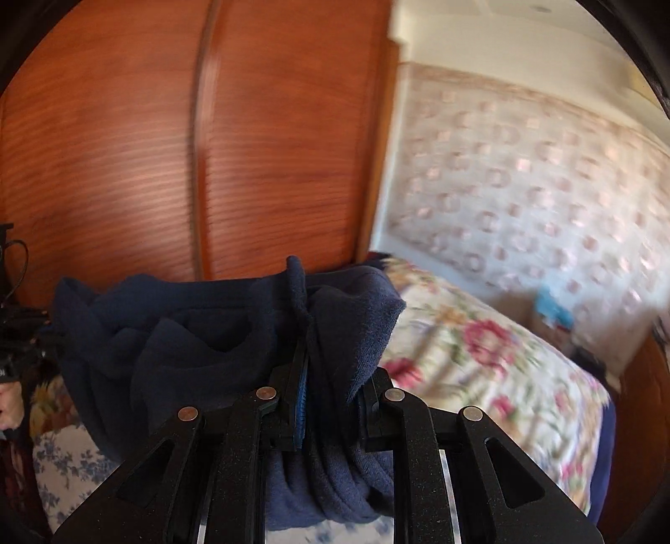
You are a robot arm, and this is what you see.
Is the spot at (478, 235) nearer than 2000 mm to the camera or not? yep
What distance separates the spot at (261, 119) from the camera? 643 mm
From the camera, how far is the spot at (247, 108)? 594 mm
Could you estimate how far the spot at (300, 316) is from the camera? 119 mm
the spot at (411, 374) further than 1000 mm from cam nope
Distance of the spot at (469, 239) from the lens? 1632 mm
Range to the spot at (523, 339)? 857 mm
If you stretched a string from the spot at (247, 108) straight to the spot at (523, 339), how long would it be? 1333 mm
